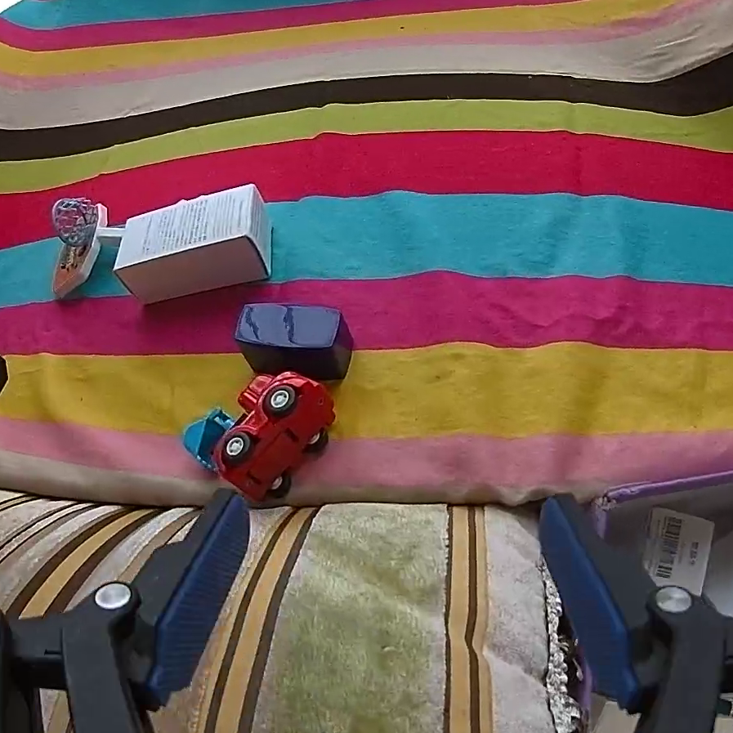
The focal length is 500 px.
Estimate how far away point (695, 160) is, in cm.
29.2
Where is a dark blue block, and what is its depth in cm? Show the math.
Position in the image: (308, 339)
Opposite edges: (235, 334), (353, 347)
Size in the image = sqrt((353 - 235)**2 + (347 - 334)**2) = 119 px
Real size ~ 5.4 cm
Distance from the camera = focal length * real size / size in the image = 500 * 5.4 / 119 = 22.7 cm
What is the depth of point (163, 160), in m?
0.346
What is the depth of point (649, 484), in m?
0.187
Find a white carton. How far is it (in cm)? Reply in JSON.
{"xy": [213, 239], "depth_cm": 24.1}
